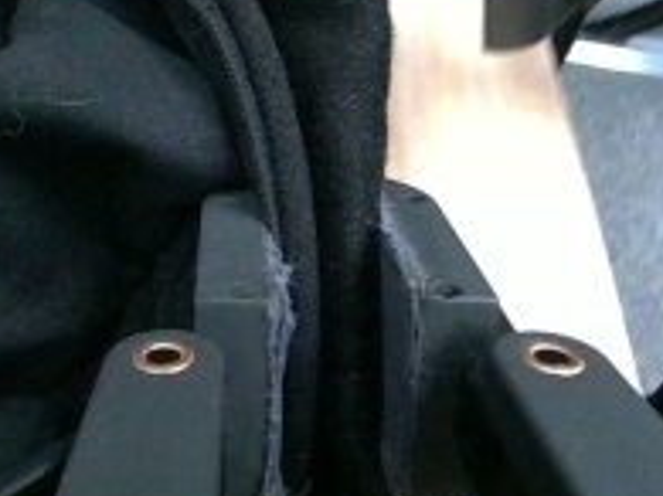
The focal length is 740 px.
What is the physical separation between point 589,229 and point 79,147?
21.5cm

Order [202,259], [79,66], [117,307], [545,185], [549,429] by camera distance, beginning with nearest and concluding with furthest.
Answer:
[549,429], [202,259], [79,66], [117,307], [545,185]

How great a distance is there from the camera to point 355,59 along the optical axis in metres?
0.099

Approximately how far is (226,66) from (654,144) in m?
1.331

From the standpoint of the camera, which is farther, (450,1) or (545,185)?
(450,1)

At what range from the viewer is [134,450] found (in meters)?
0.060

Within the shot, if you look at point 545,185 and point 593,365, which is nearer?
point 593,365

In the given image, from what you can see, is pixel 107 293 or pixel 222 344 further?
pixel 107 293

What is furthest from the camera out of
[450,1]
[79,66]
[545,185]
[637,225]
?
[637,225]

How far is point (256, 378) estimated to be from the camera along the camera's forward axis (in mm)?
82

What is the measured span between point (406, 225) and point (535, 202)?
0.636 feet

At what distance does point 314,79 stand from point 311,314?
32mm

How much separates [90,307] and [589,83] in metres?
1.347

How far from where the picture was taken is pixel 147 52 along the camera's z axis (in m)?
0.115

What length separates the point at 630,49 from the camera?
141.6 centimetres

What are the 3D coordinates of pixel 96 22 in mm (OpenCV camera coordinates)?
(-39, -37, 115)

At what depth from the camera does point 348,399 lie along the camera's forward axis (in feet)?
0.314

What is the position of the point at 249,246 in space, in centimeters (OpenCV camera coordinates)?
(-1.0, 0.0, 9.0)

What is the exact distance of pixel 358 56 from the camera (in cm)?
9.9

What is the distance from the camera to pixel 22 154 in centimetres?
11.0

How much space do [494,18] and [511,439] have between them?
11.0 cm

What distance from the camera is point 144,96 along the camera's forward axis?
0.109m

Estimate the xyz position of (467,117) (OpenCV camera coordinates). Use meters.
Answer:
(0.052, -0.052, 0.294)
